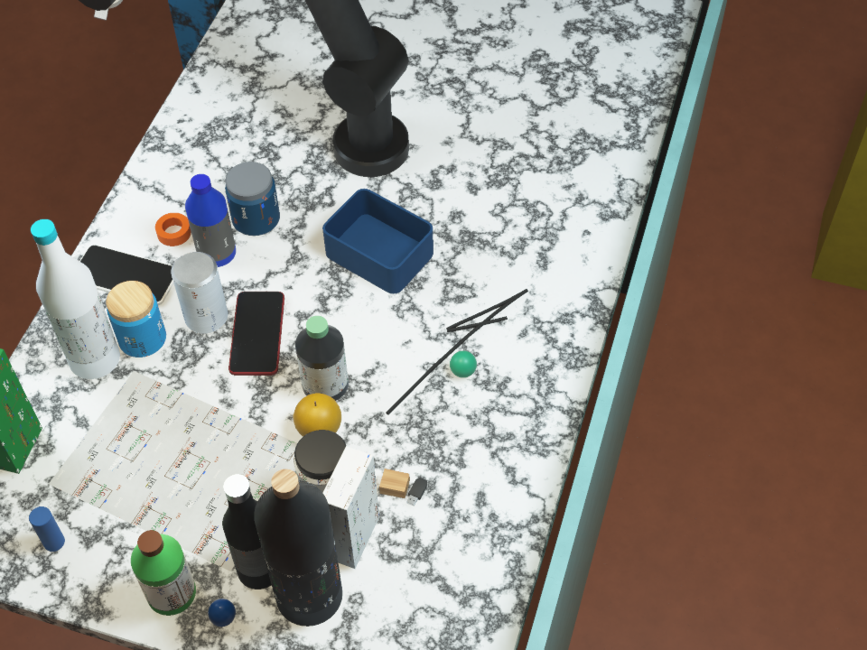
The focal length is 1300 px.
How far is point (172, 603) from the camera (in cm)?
167.3
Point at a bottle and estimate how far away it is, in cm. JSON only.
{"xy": [209, 220], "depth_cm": 194.3}
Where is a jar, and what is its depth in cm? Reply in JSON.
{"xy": [252, 199], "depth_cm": 199.5}
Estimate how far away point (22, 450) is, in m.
1.82
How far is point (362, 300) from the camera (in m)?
1.99
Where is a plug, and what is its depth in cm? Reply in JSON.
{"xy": [416, 491], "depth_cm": 179.3}
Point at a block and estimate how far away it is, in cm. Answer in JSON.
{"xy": [395, 483], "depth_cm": 178.6}
